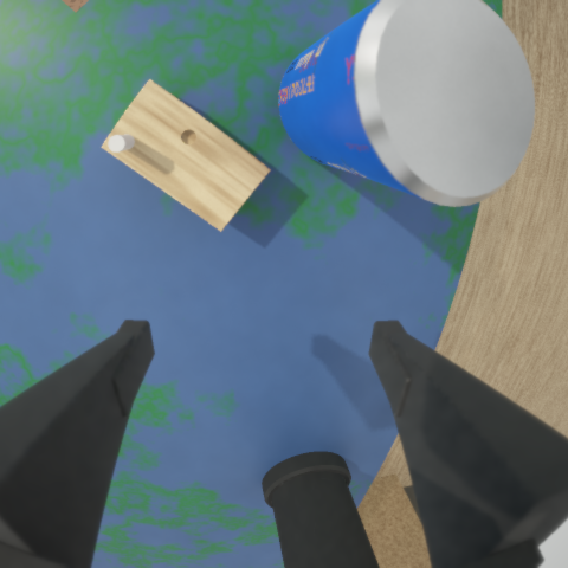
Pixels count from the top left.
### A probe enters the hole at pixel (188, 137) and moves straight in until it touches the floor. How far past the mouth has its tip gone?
Approx. 3 millimetres

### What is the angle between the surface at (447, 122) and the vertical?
Approx. 90 degrees

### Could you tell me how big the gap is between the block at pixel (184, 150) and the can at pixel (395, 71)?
Approx. 21 millimetres

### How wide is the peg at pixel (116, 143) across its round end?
Approx. 7 millimetres

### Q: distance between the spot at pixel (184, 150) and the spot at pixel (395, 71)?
Approx. 104 millimetres

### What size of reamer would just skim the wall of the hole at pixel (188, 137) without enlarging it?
Approx. 7 millimetres

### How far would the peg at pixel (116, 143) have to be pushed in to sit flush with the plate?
Approx. 21 millimetres

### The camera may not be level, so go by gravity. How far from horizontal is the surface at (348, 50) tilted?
Approx. 90 degrees

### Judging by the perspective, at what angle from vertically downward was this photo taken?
Approx. 28 degrees

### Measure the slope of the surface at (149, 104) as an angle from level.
Approx. 0 degrees

